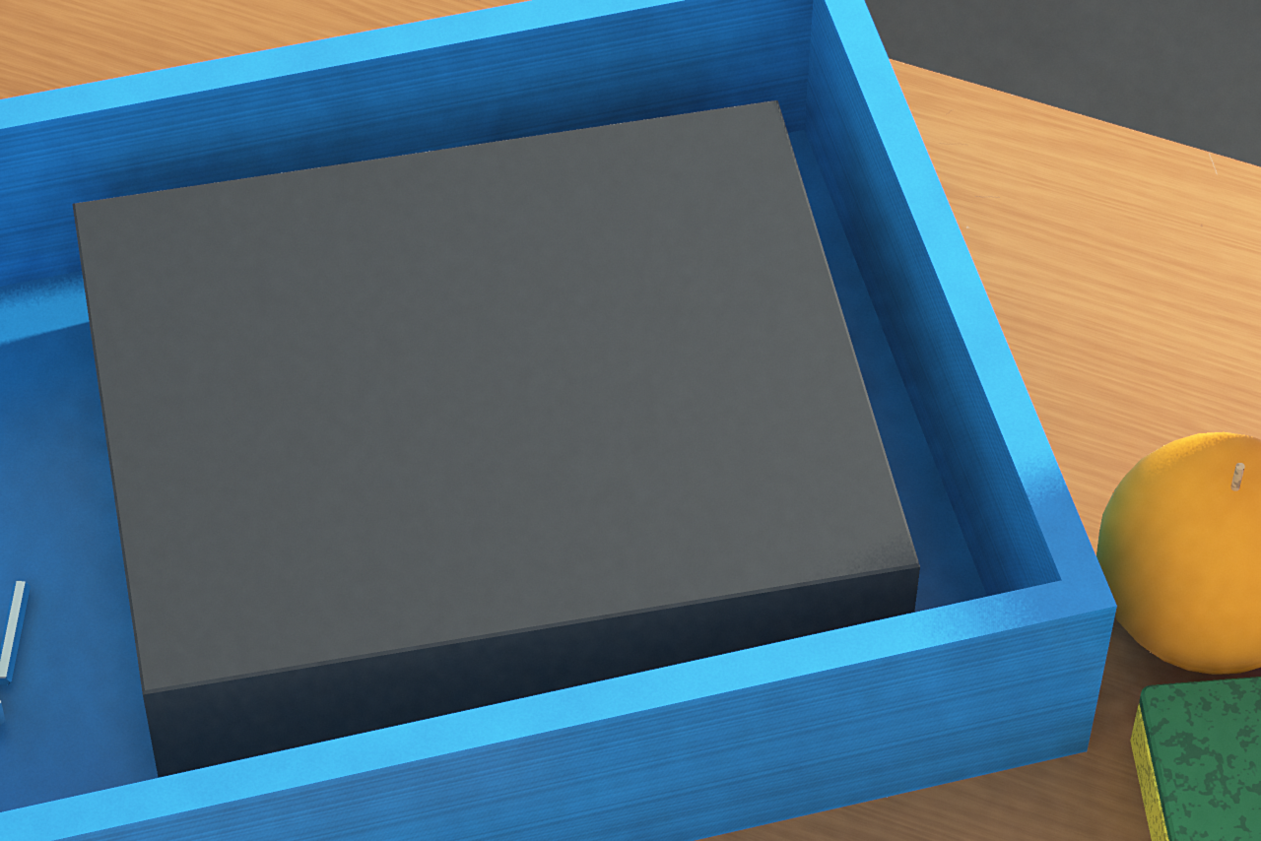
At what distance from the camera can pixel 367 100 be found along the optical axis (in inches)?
43.79

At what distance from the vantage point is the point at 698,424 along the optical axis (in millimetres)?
1033

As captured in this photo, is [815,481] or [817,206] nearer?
[815,481]

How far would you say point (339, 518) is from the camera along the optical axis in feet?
3.321

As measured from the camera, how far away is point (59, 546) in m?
1.075

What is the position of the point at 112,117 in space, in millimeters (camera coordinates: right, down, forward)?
(-157, -92, 1089)

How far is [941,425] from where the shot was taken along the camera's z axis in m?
1.079

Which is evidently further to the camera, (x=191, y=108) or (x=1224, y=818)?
(x=191, y=108)

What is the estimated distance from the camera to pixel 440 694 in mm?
1007

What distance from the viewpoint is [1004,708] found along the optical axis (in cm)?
100.6

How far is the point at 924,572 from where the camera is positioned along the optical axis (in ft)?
3.517

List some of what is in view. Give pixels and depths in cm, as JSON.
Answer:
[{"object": "box", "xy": [479, 428], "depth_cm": 103.2}]

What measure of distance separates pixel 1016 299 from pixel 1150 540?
0.145 m

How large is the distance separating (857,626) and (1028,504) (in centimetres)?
6.5

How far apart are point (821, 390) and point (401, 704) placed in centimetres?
15.2

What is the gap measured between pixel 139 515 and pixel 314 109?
16.2cm

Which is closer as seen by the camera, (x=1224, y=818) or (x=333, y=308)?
(x=1224, y=818)

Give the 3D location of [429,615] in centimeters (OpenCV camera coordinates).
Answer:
(-5.6, 5.4, 99.2)
